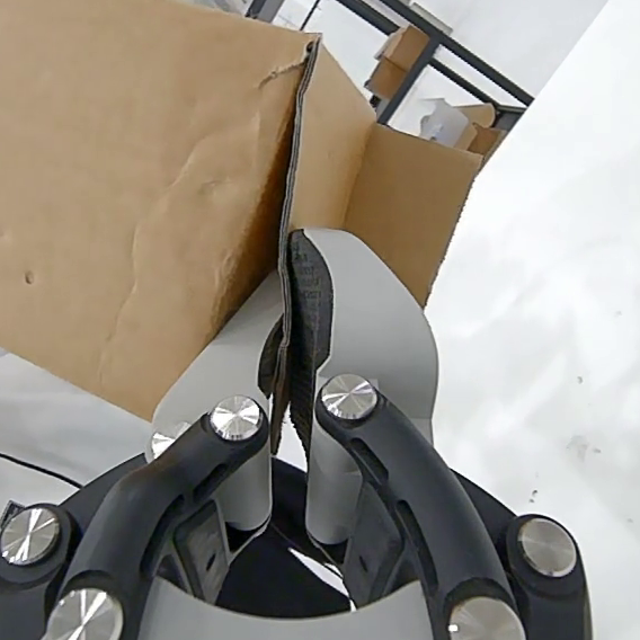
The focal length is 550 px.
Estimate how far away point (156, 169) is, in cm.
11.1
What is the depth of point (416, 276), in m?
0.160
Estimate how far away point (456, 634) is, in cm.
6.0
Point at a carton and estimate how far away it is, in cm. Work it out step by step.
Pixel: (122, 154)
Opposite edges: (133, 411), (235, 17)
Size in the image = sqrt((235 - 133)^2 + (411 - 17)^2) = 407 px
Physical size ≈ 8.3 cm
Depth = focal length * physical size / size in the image = 550 * 8.3 / 407 = 11.2 cm
